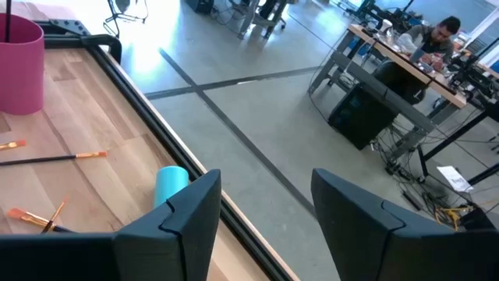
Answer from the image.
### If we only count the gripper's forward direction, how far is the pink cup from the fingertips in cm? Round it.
26 cm

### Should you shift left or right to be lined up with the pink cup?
left

